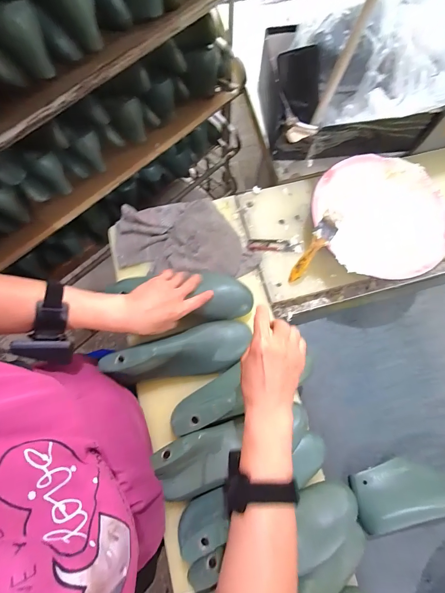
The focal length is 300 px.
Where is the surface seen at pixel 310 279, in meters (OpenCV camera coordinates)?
(0.168, -0.032, 0.572)

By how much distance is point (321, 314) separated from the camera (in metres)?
0.629

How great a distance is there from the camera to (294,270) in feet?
1.817

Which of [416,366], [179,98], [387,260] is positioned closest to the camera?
[387,260]

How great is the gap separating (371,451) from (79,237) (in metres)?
0.812

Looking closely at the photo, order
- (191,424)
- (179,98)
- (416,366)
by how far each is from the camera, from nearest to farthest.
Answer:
(191,424) → (416,366) → (179,98)

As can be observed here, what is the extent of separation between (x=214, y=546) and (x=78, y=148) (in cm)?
72.0

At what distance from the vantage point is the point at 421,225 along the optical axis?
0.538m

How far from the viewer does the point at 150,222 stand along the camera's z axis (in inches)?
23.65

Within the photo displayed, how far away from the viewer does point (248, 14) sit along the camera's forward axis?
0.787 m

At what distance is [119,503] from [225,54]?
2.773ft

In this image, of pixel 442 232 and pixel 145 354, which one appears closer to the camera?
pixel 145 354

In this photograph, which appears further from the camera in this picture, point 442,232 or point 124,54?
point 442,232

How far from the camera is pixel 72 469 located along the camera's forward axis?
22.9 centimetres

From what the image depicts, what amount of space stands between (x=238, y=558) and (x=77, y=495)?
0.160 m

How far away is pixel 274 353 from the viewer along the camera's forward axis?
355 millimetres

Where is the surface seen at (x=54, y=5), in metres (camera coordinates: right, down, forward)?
(-0.254, -0.439, 0.446)

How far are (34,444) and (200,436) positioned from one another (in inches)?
9.97

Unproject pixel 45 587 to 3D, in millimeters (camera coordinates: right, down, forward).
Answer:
(-98, 161, 167)

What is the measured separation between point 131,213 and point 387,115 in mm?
512

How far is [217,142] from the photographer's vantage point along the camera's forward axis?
0.927m

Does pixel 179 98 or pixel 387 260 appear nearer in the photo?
pixel 387 260

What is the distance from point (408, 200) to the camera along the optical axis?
553 millimetres
